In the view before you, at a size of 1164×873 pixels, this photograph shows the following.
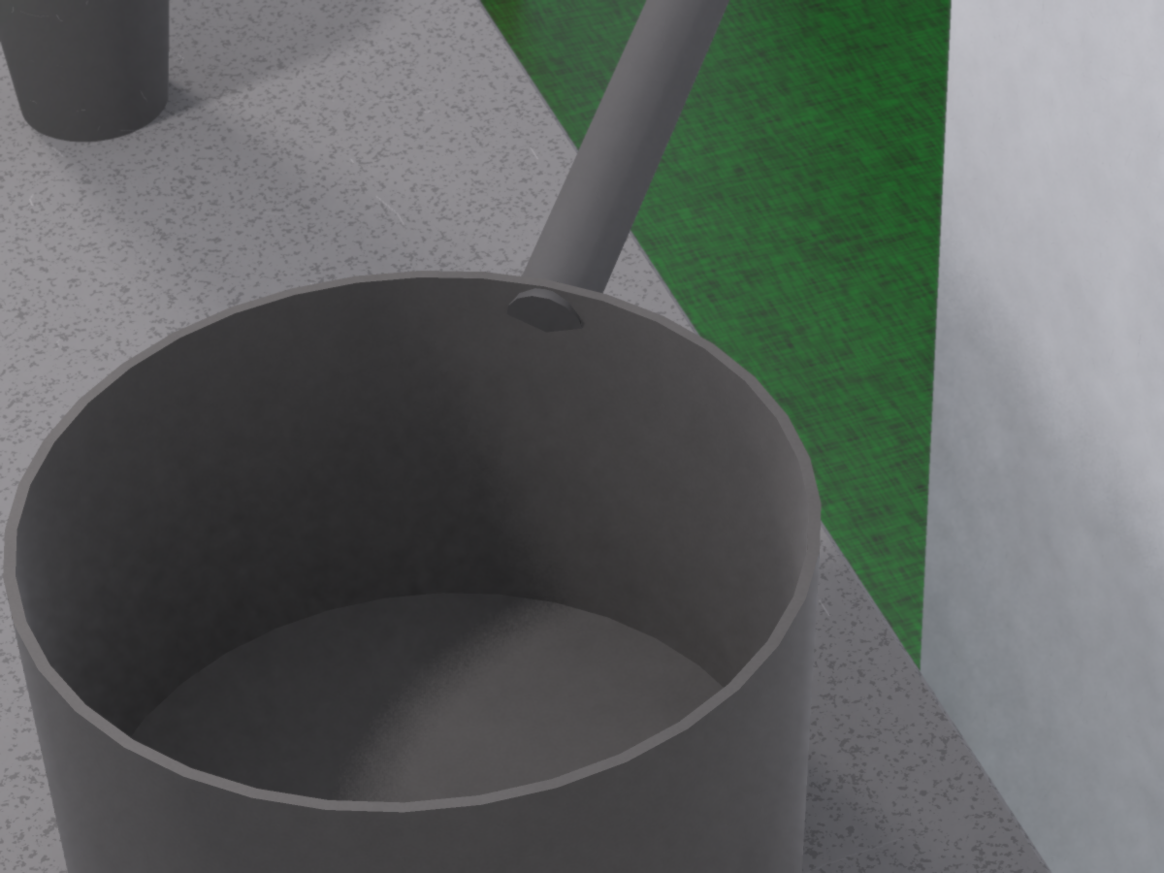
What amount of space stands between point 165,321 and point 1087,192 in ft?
1.674

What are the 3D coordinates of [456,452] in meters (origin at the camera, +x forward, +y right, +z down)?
(0.957, -0.035, 0.004)

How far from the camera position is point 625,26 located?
2.706 metres

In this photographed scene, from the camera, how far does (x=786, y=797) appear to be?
85.4cm

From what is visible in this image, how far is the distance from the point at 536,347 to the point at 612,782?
7.12 inches

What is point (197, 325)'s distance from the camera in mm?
908

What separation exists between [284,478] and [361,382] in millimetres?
36

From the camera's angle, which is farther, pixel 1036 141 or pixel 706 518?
pixel 1036 141

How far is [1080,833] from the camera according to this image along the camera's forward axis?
5.447ft

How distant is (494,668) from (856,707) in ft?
0.332

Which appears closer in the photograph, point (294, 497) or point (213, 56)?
point (294, 497)

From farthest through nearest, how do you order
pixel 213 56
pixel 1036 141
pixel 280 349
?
pixel 1036 141, pixel 213 56, pixel 280 349

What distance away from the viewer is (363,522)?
970mm

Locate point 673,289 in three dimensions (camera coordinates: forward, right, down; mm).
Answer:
(2445, 65, -104)

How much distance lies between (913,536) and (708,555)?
4.309 ft

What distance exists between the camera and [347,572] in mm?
979

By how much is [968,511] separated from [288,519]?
0.784 metres

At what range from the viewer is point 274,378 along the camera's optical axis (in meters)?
0.930

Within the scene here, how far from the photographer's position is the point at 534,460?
0.954m

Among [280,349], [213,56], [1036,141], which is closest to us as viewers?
[280,349]

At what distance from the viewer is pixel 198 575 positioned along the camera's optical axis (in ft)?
3.116

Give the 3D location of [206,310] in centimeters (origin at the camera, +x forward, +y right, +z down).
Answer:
(110.1, -12.0, -4.0)
